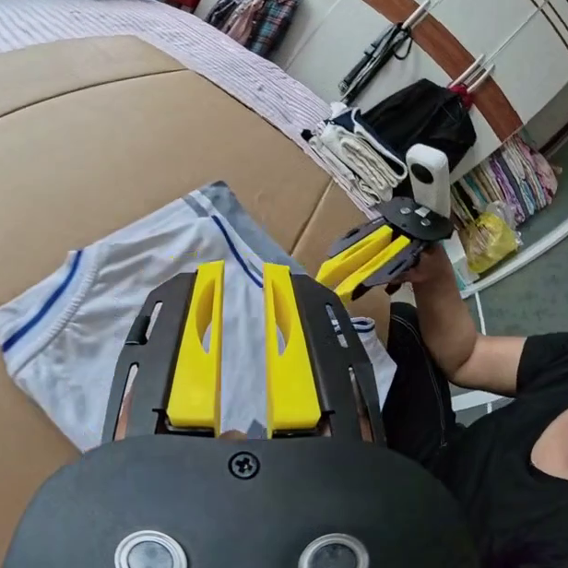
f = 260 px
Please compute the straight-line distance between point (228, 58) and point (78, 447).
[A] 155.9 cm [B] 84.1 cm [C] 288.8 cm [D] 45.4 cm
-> A
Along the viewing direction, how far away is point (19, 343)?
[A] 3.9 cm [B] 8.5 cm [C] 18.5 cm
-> C
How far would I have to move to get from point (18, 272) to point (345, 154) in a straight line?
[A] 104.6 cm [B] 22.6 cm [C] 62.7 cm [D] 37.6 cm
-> A
